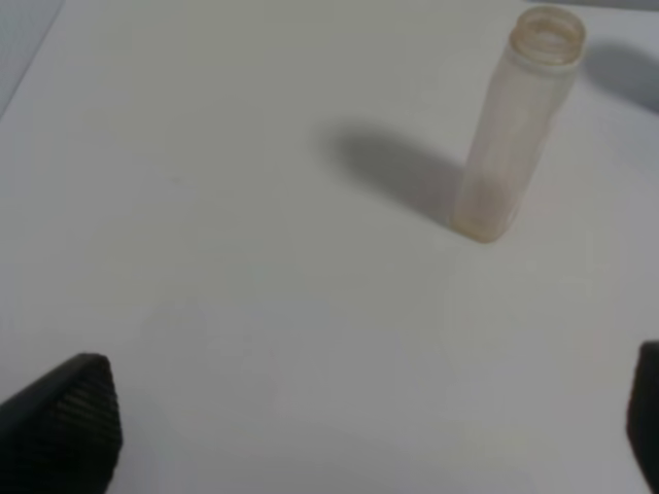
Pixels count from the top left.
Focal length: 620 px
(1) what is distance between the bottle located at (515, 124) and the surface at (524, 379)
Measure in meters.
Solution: about 0.145 m
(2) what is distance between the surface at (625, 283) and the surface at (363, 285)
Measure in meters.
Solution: about 0.167 m
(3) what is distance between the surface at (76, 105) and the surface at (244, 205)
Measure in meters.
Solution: about 0.169 m
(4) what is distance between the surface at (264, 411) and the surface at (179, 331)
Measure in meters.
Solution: about 0.073 m
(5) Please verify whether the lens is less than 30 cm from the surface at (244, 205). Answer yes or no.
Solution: no
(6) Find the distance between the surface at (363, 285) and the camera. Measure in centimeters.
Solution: about 39.8 cm
